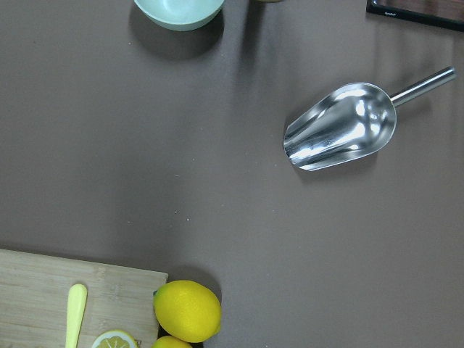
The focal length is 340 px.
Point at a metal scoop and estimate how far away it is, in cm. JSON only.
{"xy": [350, 125], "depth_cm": 45.3}
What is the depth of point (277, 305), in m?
0.453
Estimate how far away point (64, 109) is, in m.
0.461
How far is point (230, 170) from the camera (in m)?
0.466
